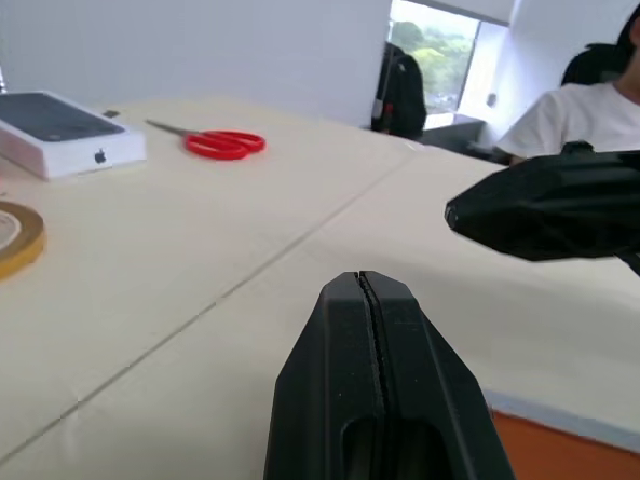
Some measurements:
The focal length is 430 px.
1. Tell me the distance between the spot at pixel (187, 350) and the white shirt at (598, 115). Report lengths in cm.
Looks like 107.1 centimetres.
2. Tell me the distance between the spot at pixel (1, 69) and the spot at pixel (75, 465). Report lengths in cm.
Looks like 82.8 centimetres.
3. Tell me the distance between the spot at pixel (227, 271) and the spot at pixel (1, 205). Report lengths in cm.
Looks like 16.1 centimetres.
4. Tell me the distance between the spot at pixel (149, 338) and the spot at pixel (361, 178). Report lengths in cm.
Looks like 30.8 centimetres.
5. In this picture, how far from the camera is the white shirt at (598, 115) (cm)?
It's about 95.2 centimetres away.
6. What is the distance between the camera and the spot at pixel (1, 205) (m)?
0.282 metres.
